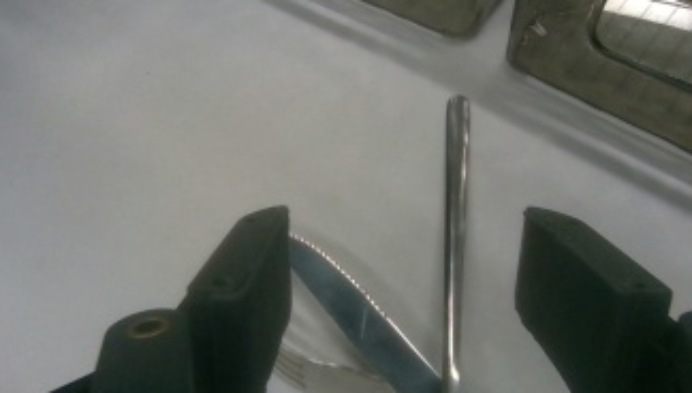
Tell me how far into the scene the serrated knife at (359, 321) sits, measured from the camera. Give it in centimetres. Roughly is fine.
16 centimetres

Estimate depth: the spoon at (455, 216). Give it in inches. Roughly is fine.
7 inches

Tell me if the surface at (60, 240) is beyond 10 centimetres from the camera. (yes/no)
yes

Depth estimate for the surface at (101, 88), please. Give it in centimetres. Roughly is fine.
25 centimetres

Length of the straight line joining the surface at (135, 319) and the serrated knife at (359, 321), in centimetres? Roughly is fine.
11 centimetres

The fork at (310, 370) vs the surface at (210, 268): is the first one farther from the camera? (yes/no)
yes

